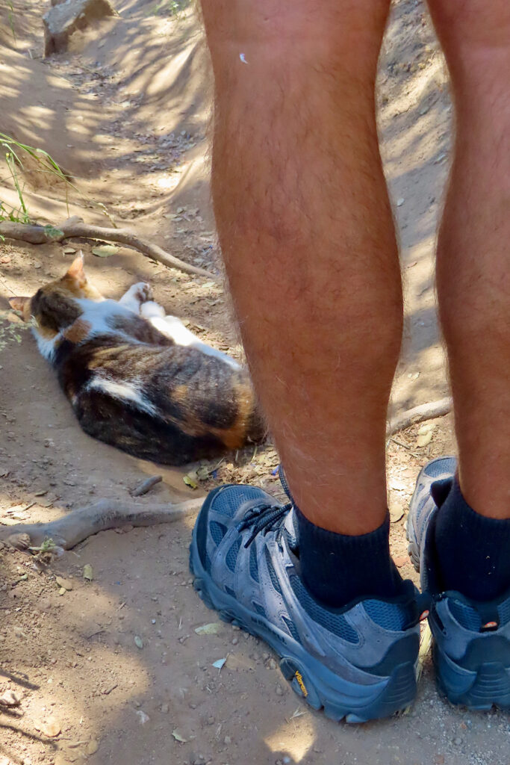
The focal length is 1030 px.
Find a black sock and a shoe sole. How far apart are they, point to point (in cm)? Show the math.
Black sock: pixel (346, 563), depth ~ 82.5 cm
Shoe sole: pixel (308, 666), depth ~ 86.8 cm
Gap in the image plane ~ 9.8 cm
Depth gap = 86.8 - 82.5 = 4.3 cm
Straight-line distance = sqrt(gap in the image plane**2 + depth gap**2) = sqrt(9.8**2 + 4.3**2) = 10.7 cm
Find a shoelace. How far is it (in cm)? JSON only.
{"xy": [266, 514], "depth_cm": 97.6}
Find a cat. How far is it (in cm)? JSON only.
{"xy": [140, 373], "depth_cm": 148.0}
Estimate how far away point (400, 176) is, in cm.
184.8
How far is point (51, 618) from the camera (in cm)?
93.2
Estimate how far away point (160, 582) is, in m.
0.998
